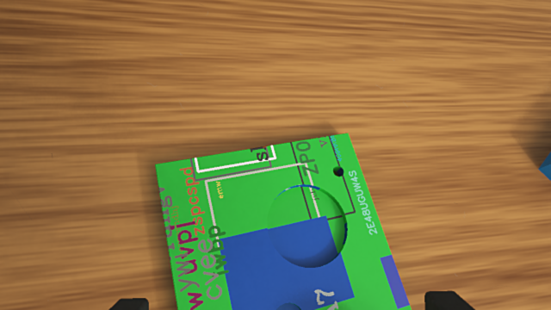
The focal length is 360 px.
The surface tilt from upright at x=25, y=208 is 90°.
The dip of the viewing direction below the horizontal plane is 64°.
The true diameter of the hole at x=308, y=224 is 5 cm.
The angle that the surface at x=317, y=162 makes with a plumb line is 90°.
